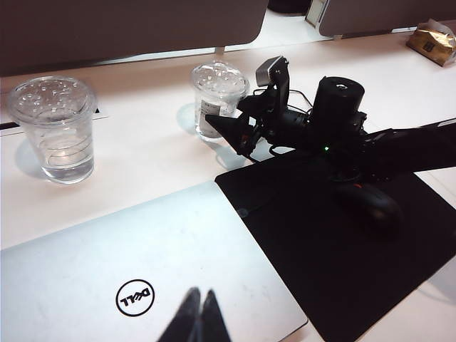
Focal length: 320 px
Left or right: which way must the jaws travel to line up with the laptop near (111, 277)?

left

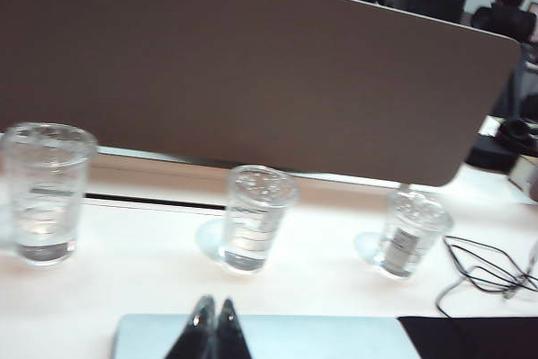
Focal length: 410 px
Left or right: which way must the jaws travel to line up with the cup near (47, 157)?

left

